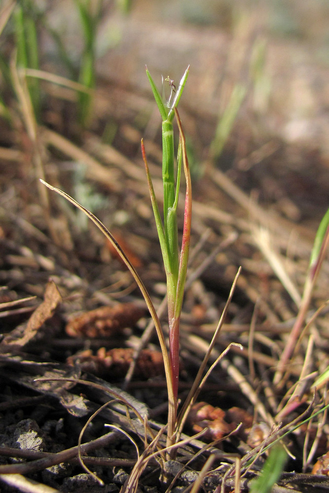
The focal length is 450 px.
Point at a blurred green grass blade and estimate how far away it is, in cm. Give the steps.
Location: (227, 120)
Edges: (212, 157), (241, 85)
Size in the image = √((241 − 212)² + (157 − 85)²) = 78 px
Real size ≈ 2.1 cm
Depth = focal length × real size ÷ size in the image = 450 × 2.1 ÷ 78 = 12.1 cm
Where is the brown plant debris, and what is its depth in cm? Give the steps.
Location: (119, 362)
Edges: (67, 360), (163, 364)
Size in the image = √((163 − 67)² + (364 − 360)²) = 96 px
Real size ≈ 1.6 cm
Depth = focal length × real size ÷ size in the image = 450 × 1.6 ÷ 96 = 7.5 cm
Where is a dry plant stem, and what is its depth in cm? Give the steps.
Location: (32, 136)
Edges: (15, 57), (56, 242)
Size in the image = √((56 − 15)² + (242 − 57)²) = 189 px
Real size ≈ 4.2 cm
Depth = focal length × real size ÷ size in the image = 450 × 4.2 ÷ 189 = 10.0 cm
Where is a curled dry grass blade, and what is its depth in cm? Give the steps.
Location: (139, 284)
Edges: (42, 180), (174, 404)
Size in the image = √((174 − 42)² + (404 − 180)²) = 260 px
Real size ≈ 3.4 cm
Depth = focal length × real size ÷ size in the image = 450 × 3.4 ÷ 260 = 5.9 cm
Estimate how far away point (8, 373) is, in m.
0.068
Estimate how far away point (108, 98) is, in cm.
14.6
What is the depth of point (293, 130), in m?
0.164
